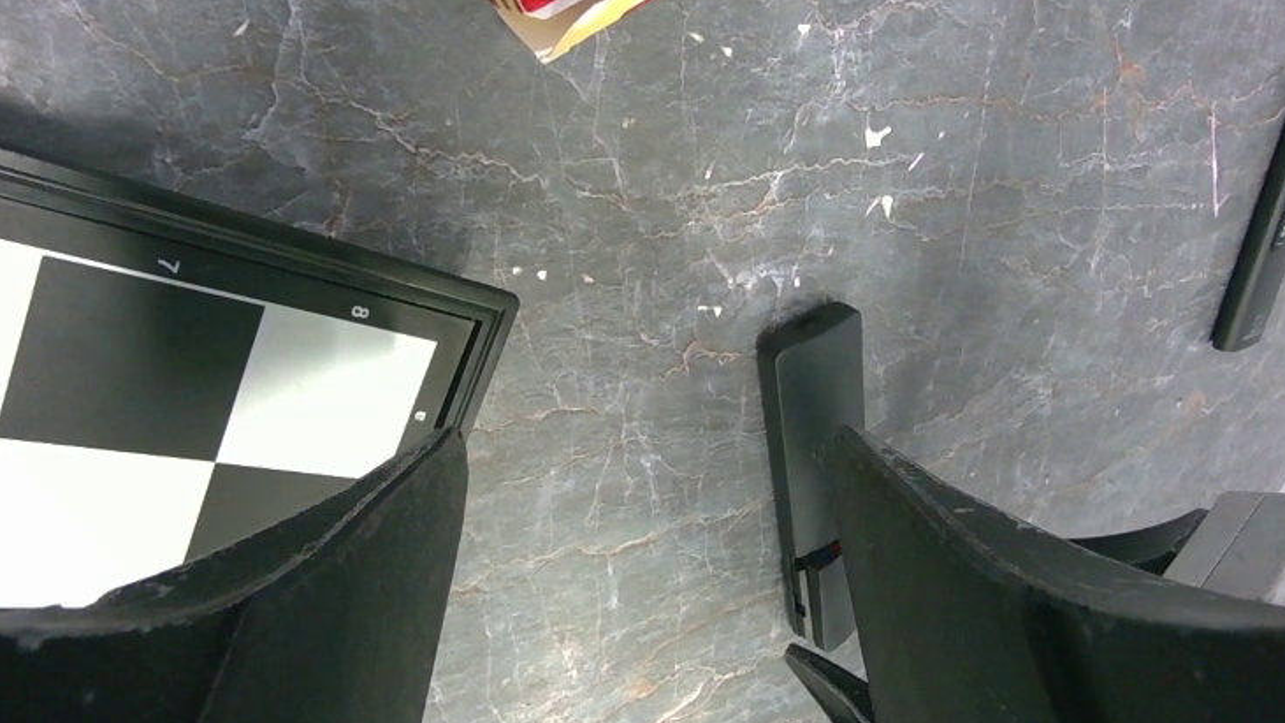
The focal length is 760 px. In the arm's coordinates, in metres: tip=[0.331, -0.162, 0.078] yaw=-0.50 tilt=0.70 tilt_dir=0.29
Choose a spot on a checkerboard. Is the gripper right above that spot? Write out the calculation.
Checkerboard: at (111, 401)
Going straight down, the gripper lands at: (519, 334)
Error right in the image ≈ -0.089 m
Error up in the image ≈ 0.012 m (measured parallel to the ground, though from here the point appears below the landing spot)
Image right, in the arm's axes = (cos(yaw), sin(yaw)) = (cos(-0.50), sin(-0.50)) = (0.878, -0.479)
Image up, in the arm's axes = (-sin(yaw), cos(yaw)) = (0.479, 0.878)
Move = error right * image right + error up * image up = -0.089 * (0.878, -0.479) + 0.012 * (0.479, 0.878) = (-0.072, 0.053) m
Goal = tip + move = (0.331, -0.162) + (-0.072, 0.053) = (0.259, -0.109) m
Distance to move = sqrt((-0.072)^2 + 0.053^2) = 0.089 m
Lined up (within 0.02 m)? 0.089 >= 0.02, so no
